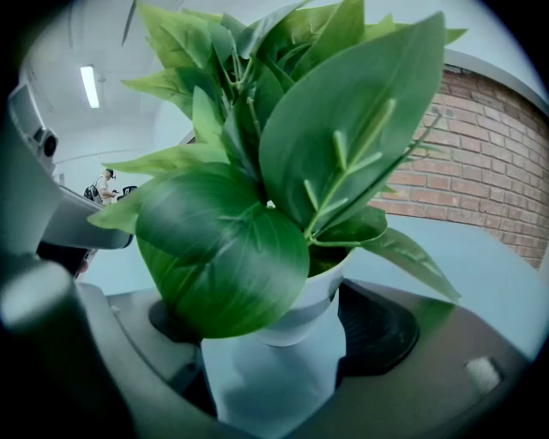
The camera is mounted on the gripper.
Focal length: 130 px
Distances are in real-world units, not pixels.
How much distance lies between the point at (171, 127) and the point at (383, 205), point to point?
~87.2 inches
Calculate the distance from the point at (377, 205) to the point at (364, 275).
~16.3 inches
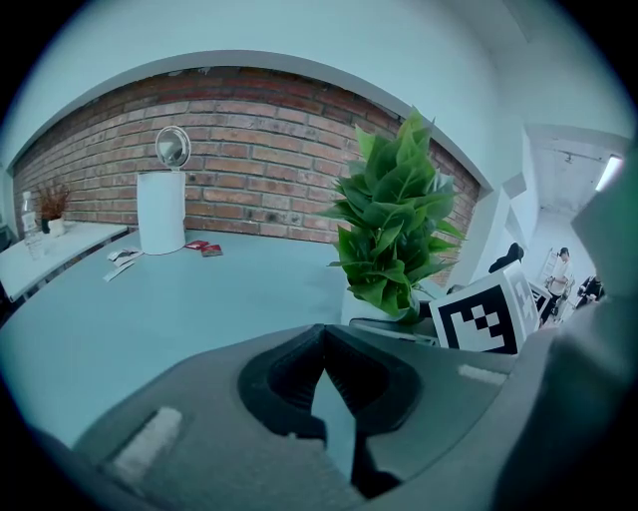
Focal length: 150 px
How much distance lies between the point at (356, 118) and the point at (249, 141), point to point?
~17.2 inches
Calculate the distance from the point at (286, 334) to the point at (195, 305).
~8.9 inches
